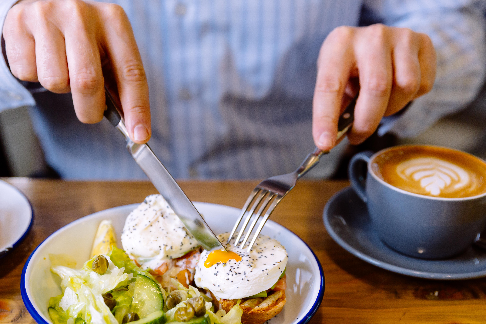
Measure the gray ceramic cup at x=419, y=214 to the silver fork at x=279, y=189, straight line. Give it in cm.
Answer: 10 cm
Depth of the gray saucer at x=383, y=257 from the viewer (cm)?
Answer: 42 cm
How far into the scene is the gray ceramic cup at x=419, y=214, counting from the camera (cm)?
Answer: 39 cm
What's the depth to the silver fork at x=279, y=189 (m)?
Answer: 0.39 m
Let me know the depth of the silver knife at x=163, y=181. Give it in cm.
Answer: 37 cm
